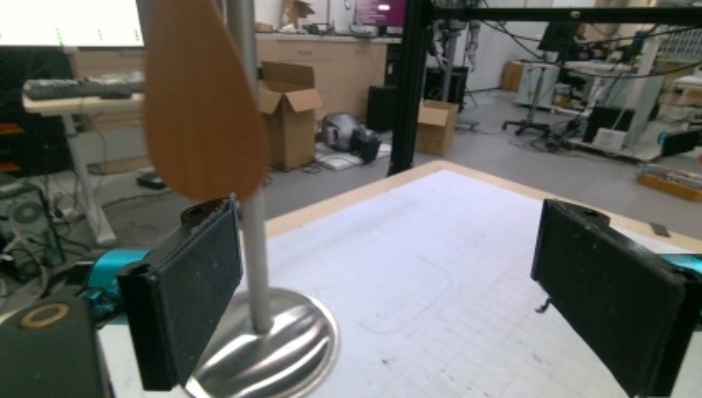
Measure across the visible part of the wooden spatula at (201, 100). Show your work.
True size: about 5.1 cm
Opposite edges: (146, 100), (254, 100)
Size in the image = 254 - 146 = 108 px
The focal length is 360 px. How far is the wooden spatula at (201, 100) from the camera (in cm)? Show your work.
Depth = focal length * true size / size in the image = 360 * 5.1 / 108 = 17.0 cm
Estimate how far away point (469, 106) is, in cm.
496.7
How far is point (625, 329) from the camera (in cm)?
6.6
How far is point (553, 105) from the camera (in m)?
4.97
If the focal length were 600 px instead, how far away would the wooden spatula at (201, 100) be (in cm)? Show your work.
Depth = focal length * true size / size in the image = 600 * 5.1 / 108 = 28.3 cm
